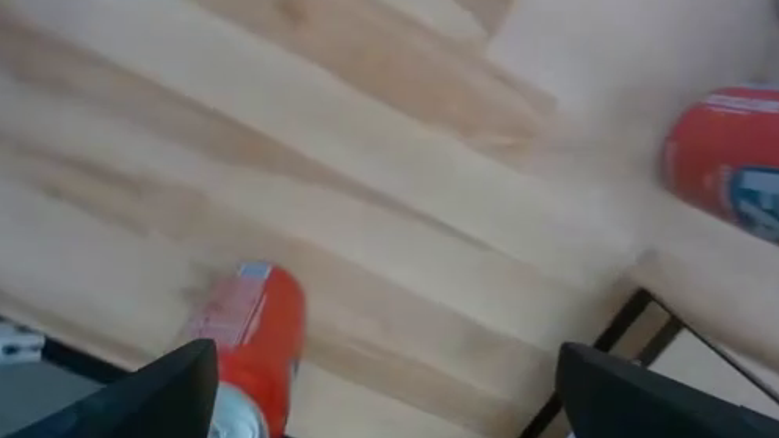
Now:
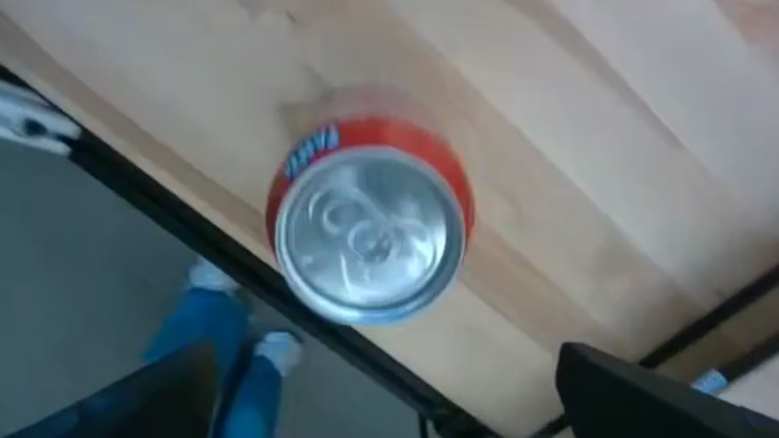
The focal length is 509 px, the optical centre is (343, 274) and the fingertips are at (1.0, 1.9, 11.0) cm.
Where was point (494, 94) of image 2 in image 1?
[321, 240]
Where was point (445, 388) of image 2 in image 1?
out of view
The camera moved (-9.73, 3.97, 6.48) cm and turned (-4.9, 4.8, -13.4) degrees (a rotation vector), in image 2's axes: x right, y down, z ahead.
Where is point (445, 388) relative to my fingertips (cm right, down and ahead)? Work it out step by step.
Match in image 1: out of view, so can't triangulate
Depth ≈ 32.6 cm
Right of the camera = (x - centre x) · depth / focal length = (445 - 343) · 32.6 / 509 = 6.5 cm
Down from the camera = (y - centre y) · depth / focal length = (388 - 274) · 32.6 / 509 = 7.3 cm
Offset = (right, down, depth) - fingertips = (6.5, 7.3, 32.6) - (1.0, 1.9, 11.0) = (5.5, 5.4, 21.6) cm
Between the fingers? no
